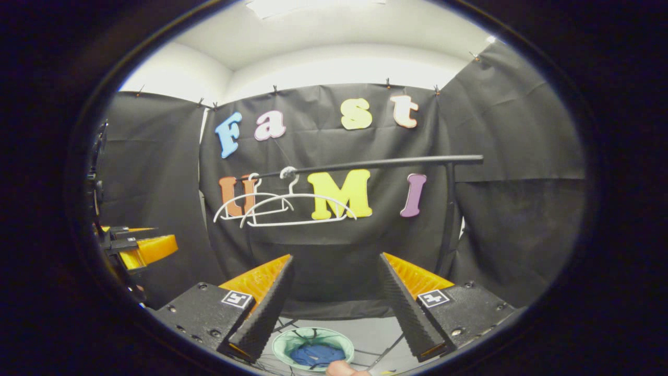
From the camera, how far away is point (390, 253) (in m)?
0.993

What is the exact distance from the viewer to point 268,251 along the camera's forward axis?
0.963 m

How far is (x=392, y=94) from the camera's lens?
3.084ft

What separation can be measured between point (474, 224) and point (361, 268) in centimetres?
79.6

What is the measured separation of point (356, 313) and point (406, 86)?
2.073 meters

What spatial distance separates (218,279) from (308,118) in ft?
4.576

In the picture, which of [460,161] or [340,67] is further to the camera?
[340,67]

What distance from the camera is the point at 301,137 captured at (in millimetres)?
943

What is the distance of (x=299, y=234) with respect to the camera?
95.6 centimetres

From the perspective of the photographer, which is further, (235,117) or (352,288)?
(352,288)

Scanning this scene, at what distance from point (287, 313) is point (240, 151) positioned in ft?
4.392

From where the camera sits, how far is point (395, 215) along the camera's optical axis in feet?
3.138

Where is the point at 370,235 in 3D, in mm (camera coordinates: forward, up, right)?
(953, -291, 209)

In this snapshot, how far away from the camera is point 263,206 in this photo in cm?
95.6

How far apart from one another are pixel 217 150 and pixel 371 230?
1.196 m

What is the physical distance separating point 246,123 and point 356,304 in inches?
69.28

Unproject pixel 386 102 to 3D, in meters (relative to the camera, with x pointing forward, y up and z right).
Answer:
(0.940, 0.686, 0.345)

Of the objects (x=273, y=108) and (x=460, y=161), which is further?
(x=273, y=108)

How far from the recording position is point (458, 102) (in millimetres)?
694

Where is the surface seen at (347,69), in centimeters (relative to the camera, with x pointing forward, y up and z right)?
(100.6, 114.1, 9.8)

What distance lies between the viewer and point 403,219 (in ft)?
3.181
